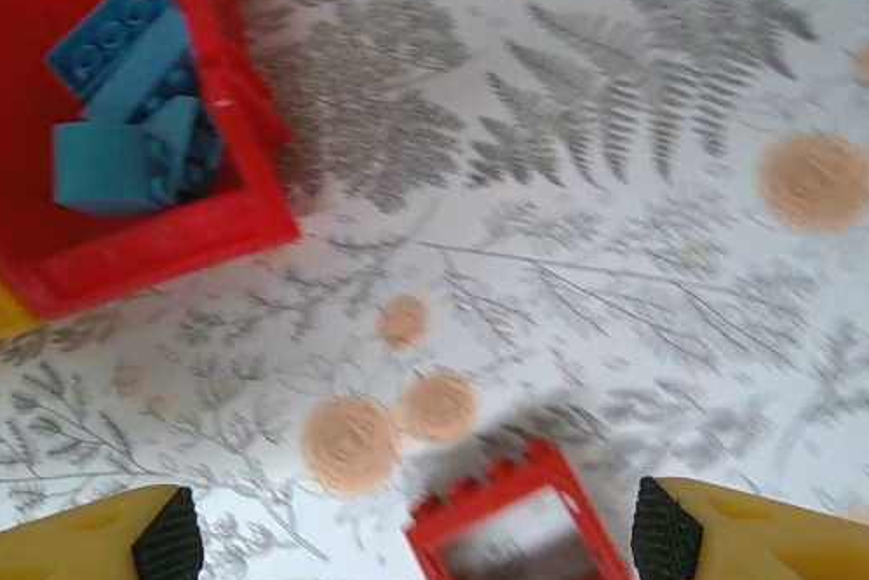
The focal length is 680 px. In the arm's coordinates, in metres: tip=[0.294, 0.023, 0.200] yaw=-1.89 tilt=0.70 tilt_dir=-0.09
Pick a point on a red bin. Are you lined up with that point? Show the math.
Red bin: pixel (141, 249)
Where the gripper would land if lowered straight down: (501, 448)
Offset right in the image: about -0.136 m
Offset up in the image: about 0.081 m
Image right, in the arm's axes = (cos(yaw), sin(yaw)) = (cos(-1.89), sin(-1.89)) = (-0.314, -0.949)
Image up, in the arm's axes = (-sin(yaw), cos(yaw)) = (0.949, -0.314)
Move = offset right * image right + offset up * image up = -0.136 * (-0.314, -0.949) + 0.081 * (0.949, -0.314) = (0.120, 0.104) m
Goal = tip + move = (0.294, 0.023) + (0.120, 0.104) = (0.414, 0.127) m
Length of the move = sqrt(0.120^2 + 0.104^2) = 0.159 m
Lined up (within 0.02 m)? 0.159 >= 0.02, so no
